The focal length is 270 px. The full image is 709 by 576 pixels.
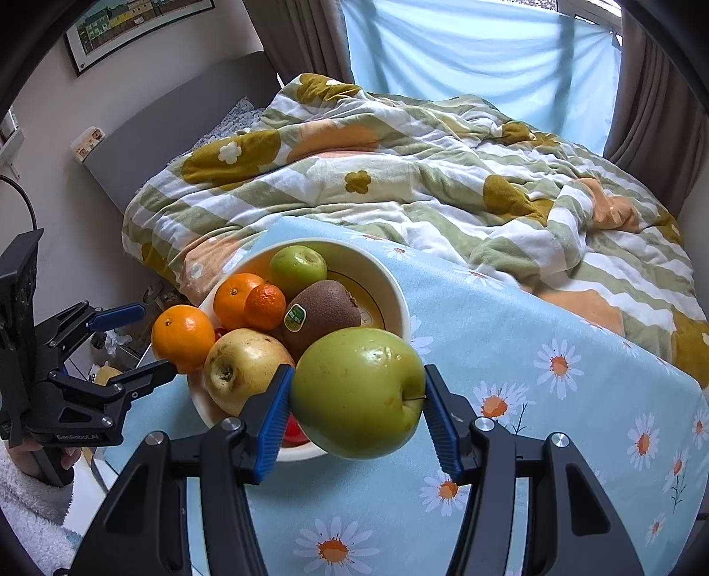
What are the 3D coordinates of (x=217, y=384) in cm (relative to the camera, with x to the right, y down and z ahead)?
(-9.5, 5.7, 16.6)

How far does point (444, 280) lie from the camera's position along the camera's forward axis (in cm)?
25.2

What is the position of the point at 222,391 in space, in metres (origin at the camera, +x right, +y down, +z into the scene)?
(-0.091, 0.061, 0.164)

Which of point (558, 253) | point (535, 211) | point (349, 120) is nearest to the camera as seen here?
point (558, 253)

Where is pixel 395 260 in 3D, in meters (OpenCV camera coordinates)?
(0.041, -0.043, 0.273)

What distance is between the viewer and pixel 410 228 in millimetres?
503

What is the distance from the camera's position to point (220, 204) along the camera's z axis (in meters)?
0.66

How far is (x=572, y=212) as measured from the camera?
0.43 meters

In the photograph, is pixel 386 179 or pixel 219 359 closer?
pixel 219 359

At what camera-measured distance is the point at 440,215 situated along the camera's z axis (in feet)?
1.76

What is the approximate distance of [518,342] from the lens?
20.6 centimetres

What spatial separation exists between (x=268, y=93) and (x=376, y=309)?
1503mm

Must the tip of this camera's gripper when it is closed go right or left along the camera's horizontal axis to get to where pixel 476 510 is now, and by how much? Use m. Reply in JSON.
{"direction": "right", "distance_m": 0.026}

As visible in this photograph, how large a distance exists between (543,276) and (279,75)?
157.4cm

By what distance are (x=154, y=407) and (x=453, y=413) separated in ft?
1.00

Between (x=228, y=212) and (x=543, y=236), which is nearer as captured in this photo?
(x=543, y=236)

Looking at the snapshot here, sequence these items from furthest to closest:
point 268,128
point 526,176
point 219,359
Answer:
point 268,128 > point 526,176 > point 219,359

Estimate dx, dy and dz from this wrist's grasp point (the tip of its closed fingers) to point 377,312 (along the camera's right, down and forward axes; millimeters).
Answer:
(19, -28, 106)

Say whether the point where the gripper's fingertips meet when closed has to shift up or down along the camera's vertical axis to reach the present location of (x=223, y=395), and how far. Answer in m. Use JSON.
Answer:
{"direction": "down", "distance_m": 0.027}

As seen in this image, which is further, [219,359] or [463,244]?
[463,244]

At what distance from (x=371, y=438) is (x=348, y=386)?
0.064 feet

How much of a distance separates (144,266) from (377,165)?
1.08m

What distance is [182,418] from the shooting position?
21.7cm

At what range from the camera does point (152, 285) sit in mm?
987

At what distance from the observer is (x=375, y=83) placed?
1106 millimetres

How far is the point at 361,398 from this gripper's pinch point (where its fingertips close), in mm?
47

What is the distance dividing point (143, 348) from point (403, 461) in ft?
4.56
